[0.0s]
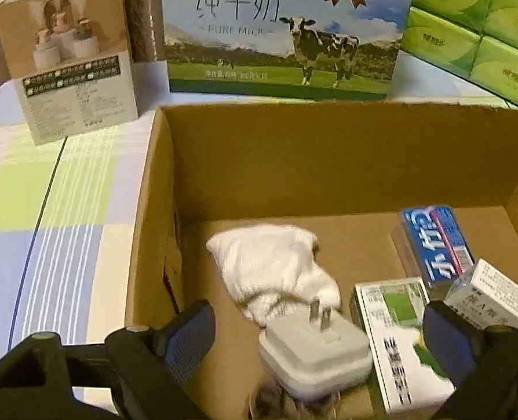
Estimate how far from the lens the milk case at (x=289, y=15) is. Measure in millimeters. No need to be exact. 438 millimetres
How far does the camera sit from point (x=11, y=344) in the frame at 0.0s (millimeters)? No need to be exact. 311 millimetres
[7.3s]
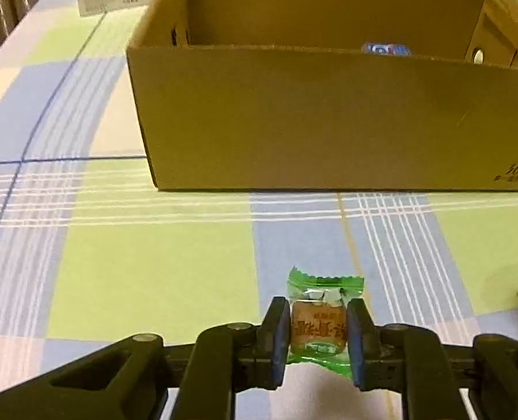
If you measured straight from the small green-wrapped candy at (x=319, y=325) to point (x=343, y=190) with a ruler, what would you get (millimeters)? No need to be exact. 223 millimetres
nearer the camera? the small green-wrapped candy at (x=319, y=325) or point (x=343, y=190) the small green-wrapped candy at (x=319, y=325)
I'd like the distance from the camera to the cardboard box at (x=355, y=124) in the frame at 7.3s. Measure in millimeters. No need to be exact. 292 millimetres
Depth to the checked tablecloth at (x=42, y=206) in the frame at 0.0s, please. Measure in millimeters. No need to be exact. 407 millimetres
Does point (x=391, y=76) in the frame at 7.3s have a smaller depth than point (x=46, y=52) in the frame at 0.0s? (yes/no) yes
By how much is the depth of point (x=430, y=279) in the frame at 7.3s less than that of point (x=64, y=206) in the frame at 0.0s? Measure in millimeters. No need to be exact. 114 millimetres
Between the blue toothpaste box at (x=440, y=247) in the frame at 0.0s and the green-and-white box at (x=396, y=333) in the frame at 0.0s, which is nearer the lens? the green-and-white box
